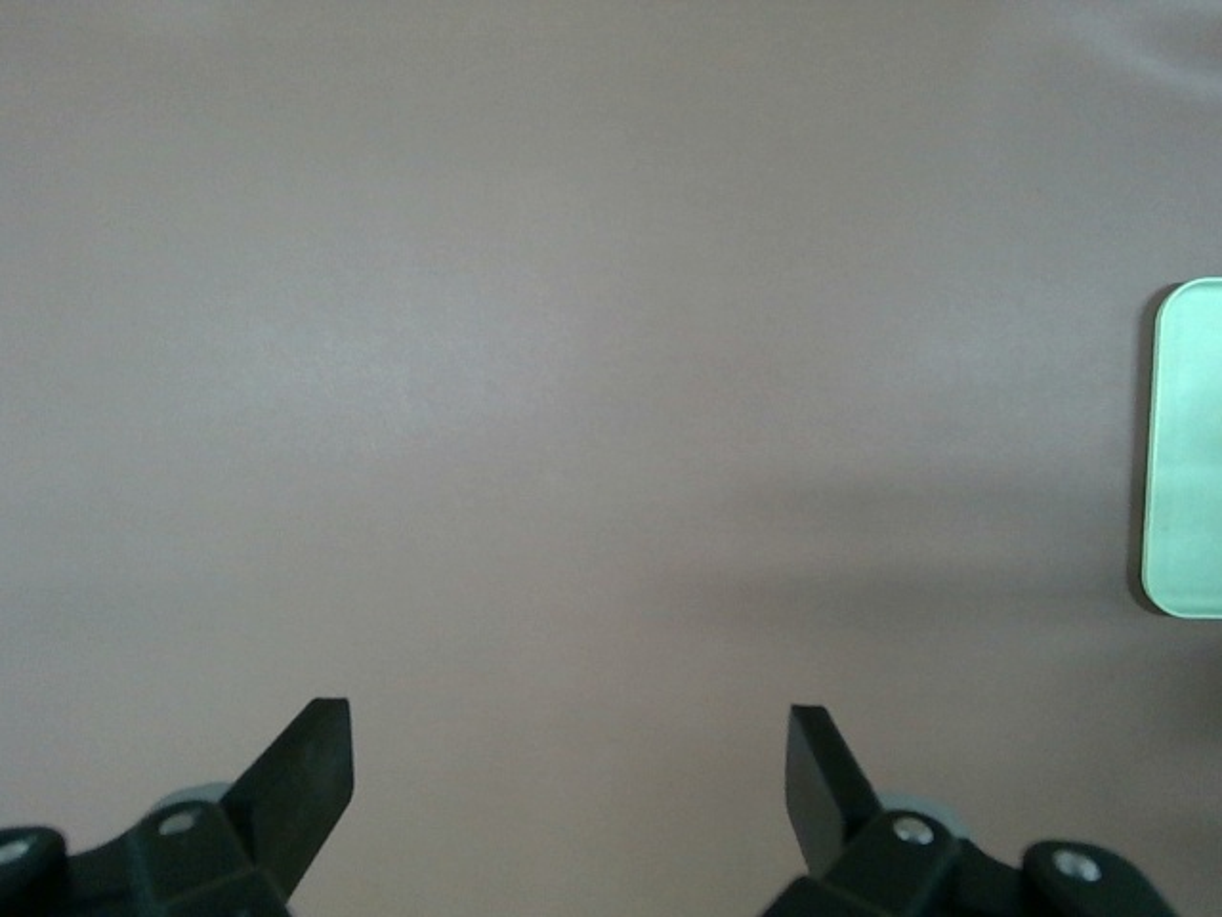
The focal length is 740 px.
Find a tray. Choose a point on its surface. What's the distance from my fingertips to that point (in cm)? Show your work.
Where the fingertips would meet: at (570, 746), depth: about 16.4 cm
Tray: at (1182, 447), depth: about 57.8 cm
Ahead = object depth - fingertip depth = 57.8 - 16.4 = 41.4 cm
Right of the fingertips: about 45.7 cm
Down from the fingertips: about -7.7 cm
Distance = sqrt(ahead^2 + right^2 + down^2) = sqrt(41.4^2 + 45.7^2 + (-7.7)^2) = 62.1 cm
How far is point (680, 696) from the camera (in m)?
0.606
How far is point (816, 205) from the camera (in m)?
0.583
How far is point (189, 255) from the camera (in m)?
0.599
